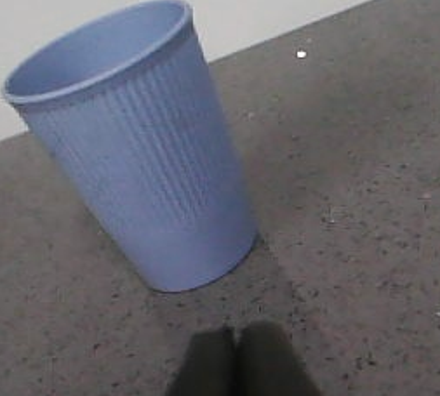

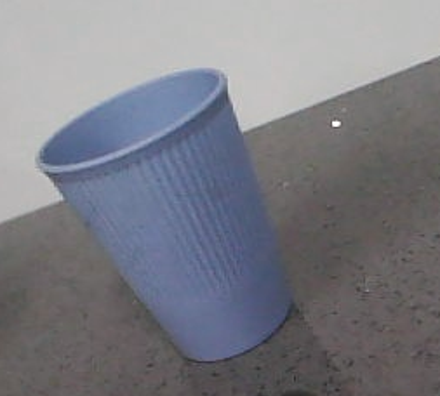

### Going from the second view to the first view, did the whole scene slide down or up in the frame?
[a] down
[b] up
b

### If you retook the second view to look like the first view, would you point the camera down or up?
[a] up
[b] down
b

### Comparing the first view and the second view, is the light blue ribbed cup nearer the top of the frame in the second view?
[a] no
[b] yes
a

